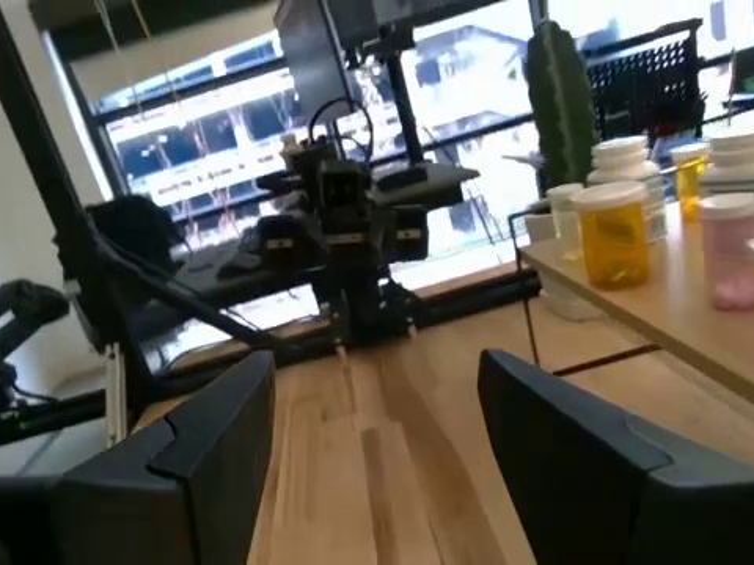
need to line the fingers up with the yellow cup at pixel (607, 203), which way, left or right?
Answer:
Easy: right.
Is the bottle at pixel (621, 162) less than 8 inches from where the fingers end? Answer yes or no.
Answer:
No
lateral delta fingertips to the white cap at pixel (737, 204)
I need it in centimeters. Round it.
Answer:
20 centimeters to the right.
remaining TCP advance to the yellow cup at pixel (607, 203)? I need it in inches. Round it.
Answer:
That'd be 9 inches.
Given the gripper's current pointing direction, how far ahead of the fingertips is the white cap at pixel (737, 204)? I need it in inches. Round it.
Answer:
That'd be 7 inches.
